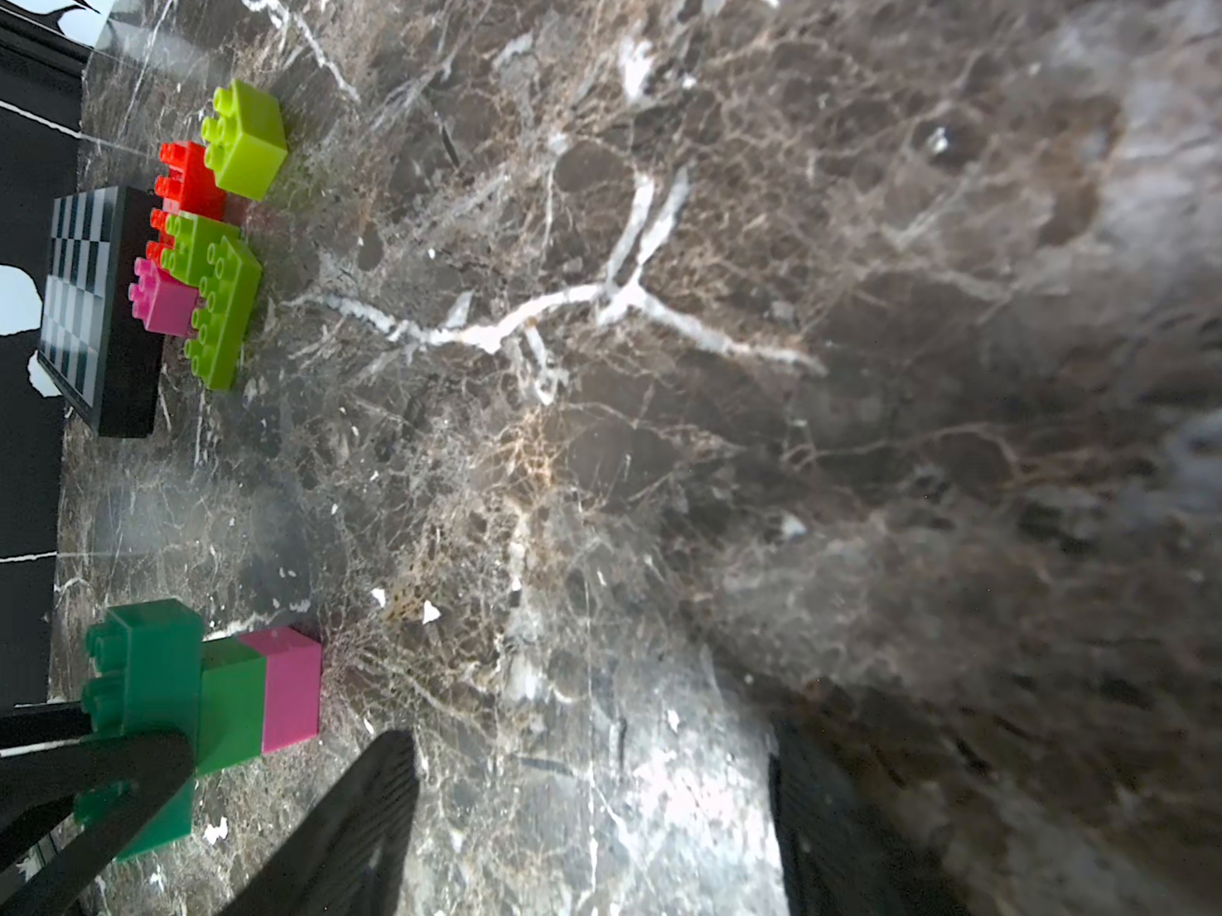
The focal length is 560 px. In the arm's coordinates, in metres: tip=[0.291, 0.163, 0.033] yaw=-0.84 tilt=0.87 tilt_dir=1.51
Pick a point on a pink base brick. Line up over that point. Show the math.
Pink base brick: at (292, 688)
Spot straight below the gripper: (667, 711)
Error right in the picture ≈ -0.150 m
Error up in the picture ≈ -0.023 m, after correcting for the viewing angle (in raw pixels, the point is above the landing spot)
Picture right, in the arm's axes = (cos(yaw), sin(yaw)) = (cos(-0.84), sin(-0.84)) = (0.667, -0.745)
Picture up, in the arm's axes = (-sin(yaw), cos(yaw)) = (0.745, 0.667)
Move = error right × picture right + error up × picture up = -0.150 × (0.667, -0.745) + (-0.023) × (0.745, 0.667) = (-0.117, 0.096) m
New position = tip + move = (0.291, 0.163) + (-0.117, 0.096) = (0.174, 0.259) m
Distance to move = √((-0.117)² + 0.096²) = 0.151 m
Lined up before the move (within 0.02 m)? 0.151 ≥ 0.02, so no
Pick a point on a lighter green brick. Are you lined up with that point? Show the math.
Lighter green brick: at (232, 704)
Spot straight below the gripper: (667, 711)
Error right in the picture ≈ -0.152 m
Error up in the picture ≈ -0.024 m
Picture right, in the arm's axes = (cos(yaw), sin(yaw)) = (cos(-0.84), sin(-0.84)) = (0.667, -0.745)
Picture up, in the arm's axes = (-sin(yaw), cos(yaw)) = (0.745, 0.667)
Move = error right × picture right + error up × picture up = -0.152 × (0.667, -0.745) + (-0.024) × (0.745, 0.667) = (-0.119, 0.097) m
New position = tip + move = (0.291, 0.163) + (-0.119, 0.097) = (0.172, 0.260) m
Distance to move = √((-0.119)² + 0.097²) = 0.154 m
Lined up (within 0.02 m)? 0.154 ≥ 0.02, so no
